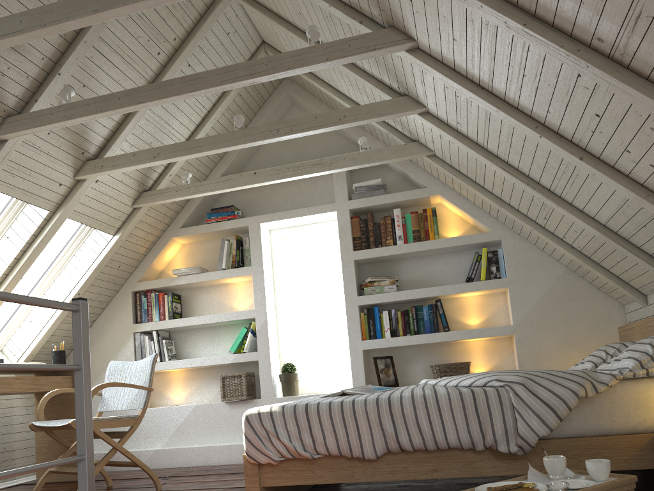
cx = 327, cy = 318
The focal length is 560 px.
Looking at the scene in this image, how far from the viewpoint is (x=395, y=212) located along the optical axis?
4.07 meters

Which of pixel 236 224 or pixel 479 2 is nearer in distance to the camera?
pixel 479 2

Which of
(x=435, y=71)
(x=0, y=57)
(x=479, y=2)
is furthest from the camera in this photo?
(x=0, y=57)

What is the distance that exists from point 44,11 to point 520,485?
2.25 m

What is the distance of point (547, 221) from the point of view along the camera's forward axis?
317 centimetres

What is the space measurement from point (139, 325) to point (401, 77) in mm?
2804

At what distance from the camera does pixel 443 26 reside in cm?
206

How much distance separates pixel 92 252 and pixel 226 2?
1.91 meters

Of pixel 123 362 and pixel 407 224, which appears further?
pixel 407 224

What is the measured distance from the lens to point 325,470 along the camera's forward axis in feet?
7.10

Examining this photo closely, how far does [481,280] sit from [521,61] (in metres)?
2.15

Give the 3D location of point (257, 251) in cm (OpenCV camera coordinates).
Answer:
(-53, -51, 427)

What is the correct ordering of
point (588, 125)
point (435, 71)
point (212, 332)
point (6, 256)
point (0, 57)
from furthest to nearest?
point (212, 332)
point (6, 256)
point (0, 57)
point (435, 71)
point (588, 125)

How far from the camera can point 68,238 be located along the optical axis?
4.06 m

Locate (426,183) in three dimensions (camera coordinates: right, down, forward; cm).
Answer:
(71, -96, 400)

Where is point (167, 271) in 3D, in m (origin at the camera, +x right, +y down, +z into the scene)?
(-1.33, -0.39, 4.67)

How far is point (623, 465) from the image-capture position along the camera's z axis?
1914 mm

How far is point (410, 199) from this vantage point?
402 cm

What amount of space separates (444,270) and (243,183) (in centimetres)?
156

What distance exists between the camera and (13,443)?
4.05 metres

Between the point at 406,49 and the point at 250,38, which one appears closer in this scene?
the point at 406,49

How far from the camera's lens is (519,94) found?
212cm

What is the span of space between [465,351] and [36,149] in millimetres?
2980
